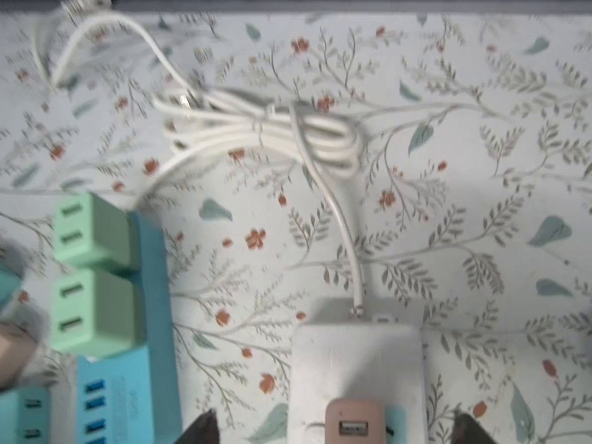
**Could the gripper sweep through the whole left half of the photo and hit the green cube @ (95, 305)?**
yes

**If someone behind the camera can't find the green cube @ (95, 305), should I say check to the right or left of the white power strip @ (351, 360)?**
left

